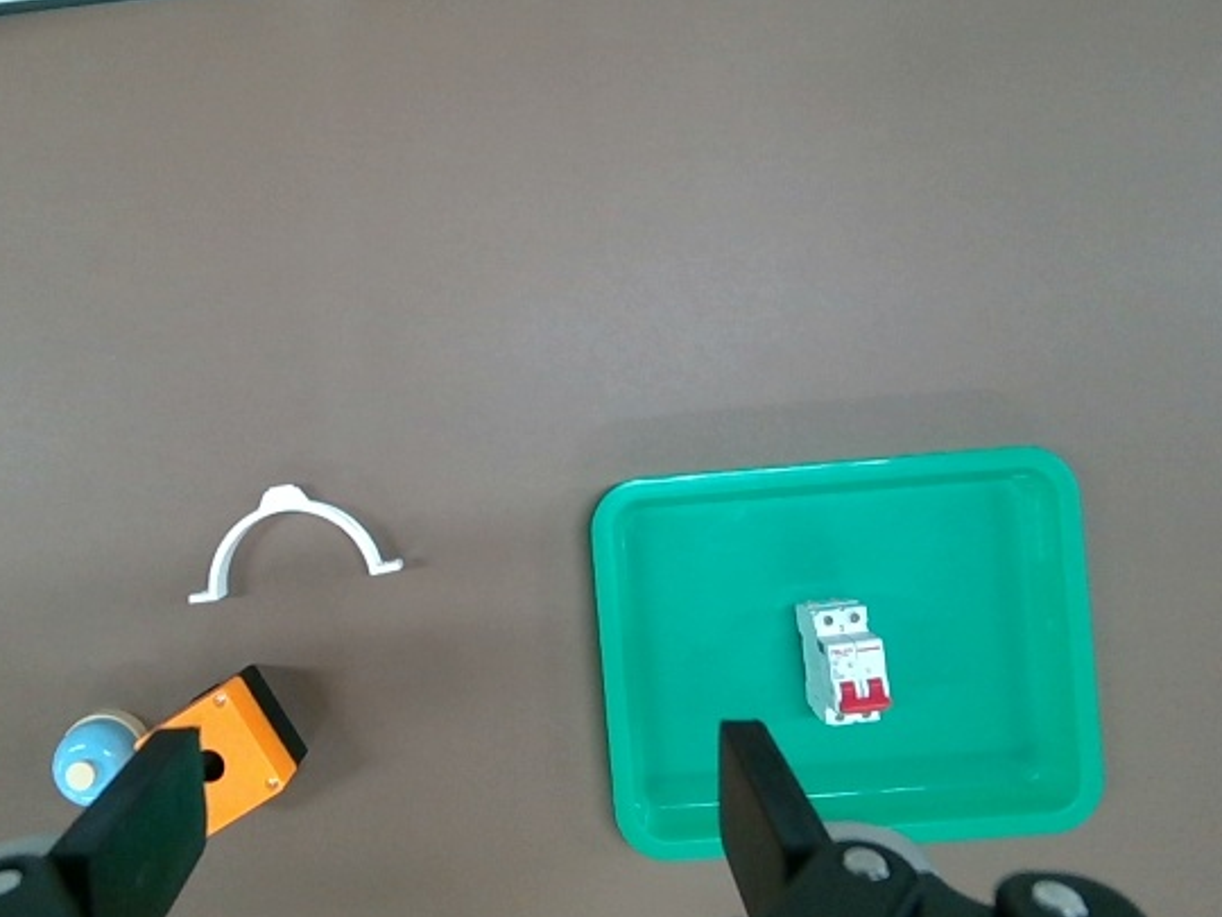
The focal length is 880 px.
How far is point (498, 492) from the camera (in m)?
0.627
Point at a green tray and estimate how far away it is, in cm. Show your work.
Location: (958, 546)
Edge pixels: (605, 676), (1090, 634)
Apparent size = √((1090 - 605)² + (676 - 634)²) = 487 px
Physical size ≈ 33.0 cm
Distance = focal length × physical size / apparent size = 880 × 33.0 / 487 = 59.6 cm
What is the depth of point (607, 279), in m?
0.625
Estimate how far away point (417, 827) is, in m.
0.629
